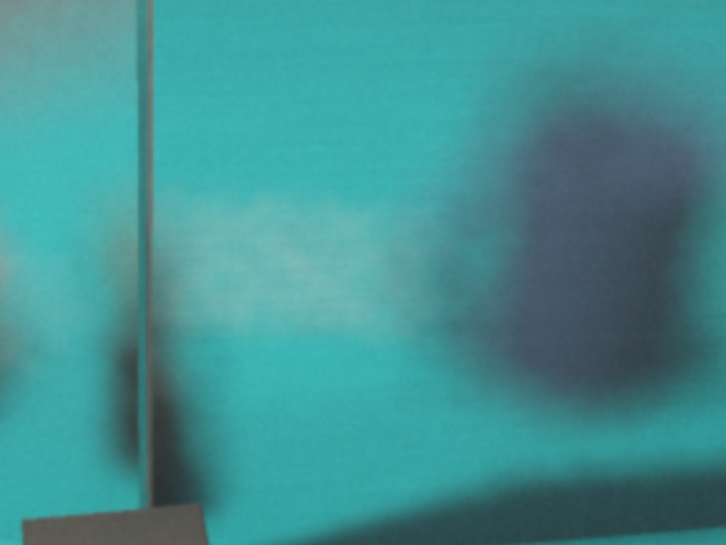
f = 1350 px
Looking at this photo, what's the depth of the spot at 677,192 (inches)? Roughly 16 in.
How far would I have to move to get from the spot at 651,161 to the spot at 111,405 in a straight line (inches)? Roughly 7 in.
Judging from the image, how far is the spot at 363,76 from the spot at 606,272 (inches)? Roughly 4 in.
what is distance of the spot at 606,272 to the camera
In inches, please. Roughly 16 in.
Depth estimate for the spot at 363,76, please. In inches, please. Roughly 14 in.
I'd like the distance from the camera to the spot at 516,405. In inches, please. Roughly 17 in.
